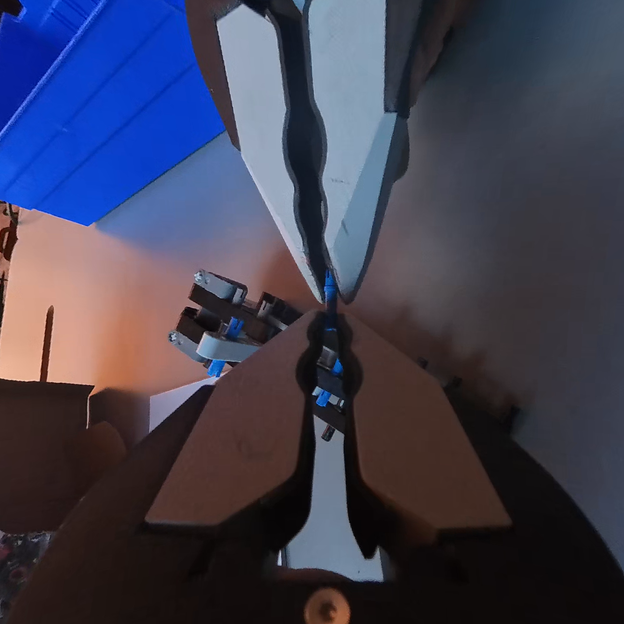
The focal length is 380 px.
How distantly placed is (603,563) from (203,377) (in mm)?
245

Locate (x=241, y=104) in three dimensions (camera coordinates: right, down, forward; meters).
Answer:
(-0.024, -0.071, 0.143)

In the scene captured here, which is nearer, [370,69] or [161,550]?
[161,550]

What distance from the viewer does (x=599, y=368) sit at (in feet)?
0.430

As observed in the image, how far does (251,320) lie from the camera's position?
162 mm

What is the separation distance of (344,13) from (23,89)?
0.457 meters

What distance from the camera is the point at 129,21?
9.10 inches

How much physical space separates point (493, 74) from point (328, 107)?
115 millimetres

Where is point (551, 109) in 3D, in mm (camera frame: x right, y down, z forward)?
(104, -85, 168)

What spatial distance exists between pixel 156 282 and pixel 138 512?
0.962ft

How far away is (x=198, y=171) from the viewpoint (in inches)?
13.12

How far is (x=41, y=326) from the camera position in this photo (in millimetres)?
472

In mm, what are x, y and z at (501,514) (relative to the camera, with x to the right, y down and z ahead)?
(33, 36, 61)

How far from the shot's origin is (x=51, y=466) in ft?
0.979

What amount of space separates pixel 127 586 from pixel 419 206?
18.9 cm

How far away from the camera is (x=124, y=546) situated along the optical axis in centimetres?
5.9

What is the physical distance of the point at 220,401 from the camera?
0.090 metres

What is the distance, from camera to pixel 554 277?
149 mm

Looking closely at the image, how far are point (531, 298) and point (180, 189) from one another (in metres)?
0.295
